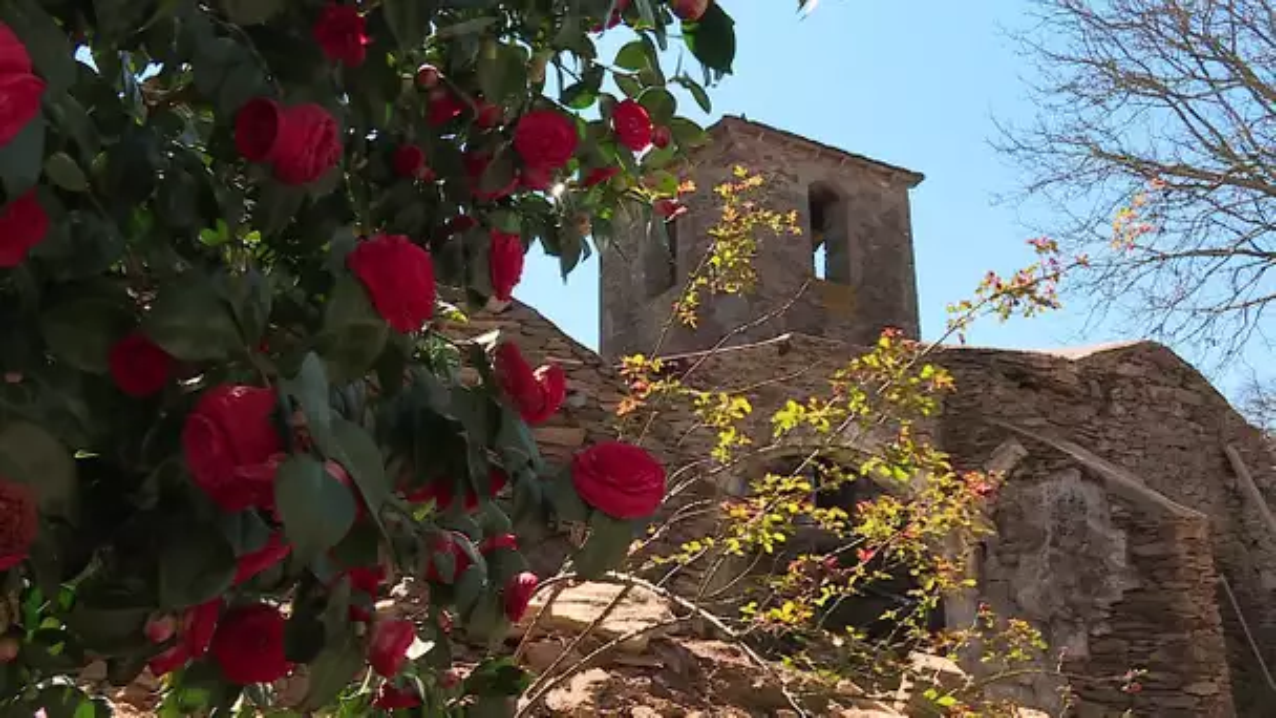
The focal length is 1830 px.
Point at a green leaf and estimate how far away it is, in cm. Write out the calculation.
Location: (351, 330)
Edge pixels: (349, 273), (353, 378)
Apparent size = √((353 − 349)² + (378 − 273)²) = 105 px
True size ≈ 7.5 cm
Distance from the camera = focal length × true size ÷ apparent size = 1830 × 7.5 ÷ 105 = 130.7 cm
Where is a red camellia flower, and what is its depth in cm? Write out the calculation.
Location: (234, 446)
Edge pixels: (229, 387), (238, 509)
Apparent size = √((238 − 229)² + (509 − 387)²) = 122 px
True size ≈ 8.5 cm
Distance from the camera = focal length × true size ÷ apparent size = 1830 × 8.5 ÷ 122 = 127.5 cm
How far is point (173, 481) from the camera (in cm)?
129.3
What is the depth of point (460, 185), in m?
1.436
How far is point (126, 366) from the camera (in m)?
1.299
